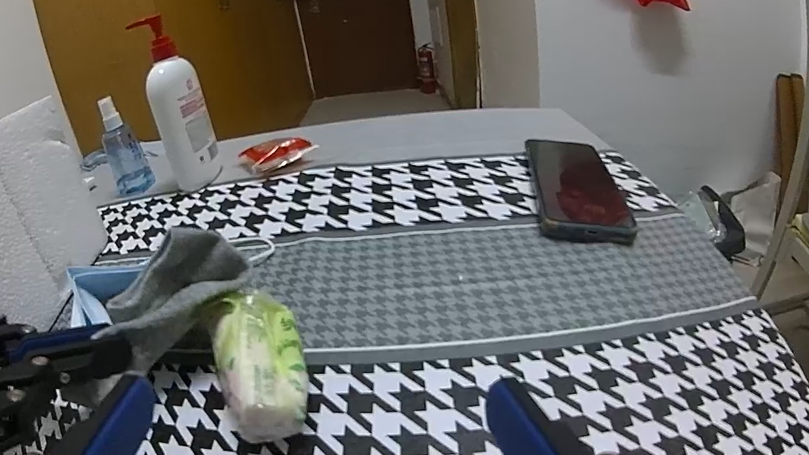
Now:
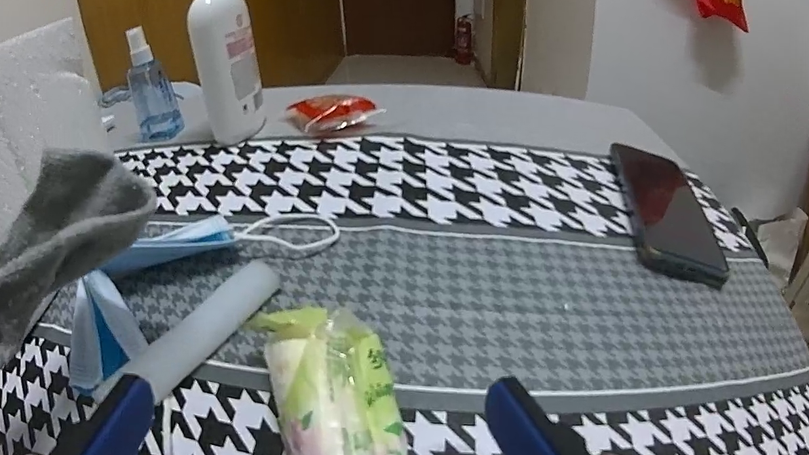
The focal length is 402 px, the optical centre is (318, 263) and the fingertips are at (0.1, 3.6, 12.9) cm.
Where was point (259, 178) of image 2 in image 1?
[215, 215]
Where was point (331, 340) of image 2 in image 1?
[251, 310]
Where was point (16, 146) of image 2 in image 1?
[17, 201]
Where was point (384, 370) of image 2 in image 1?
[293, 332]
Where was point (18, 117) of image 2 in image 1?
[17, 178]
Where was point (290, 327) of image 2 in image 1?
[222, 306]
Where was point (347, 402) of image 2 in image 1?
[261, 350]
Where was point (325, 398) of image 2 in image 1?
[244, 346]
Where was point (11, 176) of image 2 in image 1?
[15, 225]
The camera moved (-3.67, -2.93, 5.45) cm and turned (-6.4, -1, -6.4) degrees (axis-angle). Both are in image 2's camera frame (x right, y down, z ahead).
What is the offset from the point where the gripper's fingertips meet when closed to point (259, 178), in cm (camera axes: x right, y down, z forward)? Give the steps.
Match in image 1: (215, 215)
Lens distortion: too large to triangulate
Depth ≈ 30.4 cm
Right of the camera ≈ -4.6 cm
Down from the camera ≈ -6.5 cm
Offset = (right, down, depth) - fingertips = (-4.6, -6.5, 30.4) - (0.1, 3.6, 12.9) = (-4.7, -10.1, 17.5) cm
Between the fingers? no
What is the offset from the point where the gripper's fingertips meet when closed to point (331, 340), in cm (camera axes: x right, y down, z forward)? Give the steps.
Match in image 1: (251, 310)
Lens distortion: small
With the camera's turn undone = (251, 310) rotated by (6.4, 1, 6.4) degrees = (256, 258)
Parallax in y = 258 - 340 = -82 px
Pixels from centre = 258 - 263 = -5 px
Depth = (focal length × move down - pixels from centre × move ahead) / parallax = (402 × (-2.93) - (-5) × 5.45) / (-82) = (-1177.86 - (-27.25)) / (-82) = -1150.61 / (-82) = 14.0 cm
Right of the camera = (x - centre x) × depth / focal length = (331 - 318) × 14.0 / 402 = 0.5 cm
Down from the camera = (y - centre y) × depth / focal length = (340 - 263) × 14.0 / 402 = 2.7 cm
Offset = (right, down, depth) - fingertips = (0.5, 2.7, 14.0) - (0.1, 3.6, 12.9) = (0.4, -0.9, 1.1) cm
Between the fingers? maybe
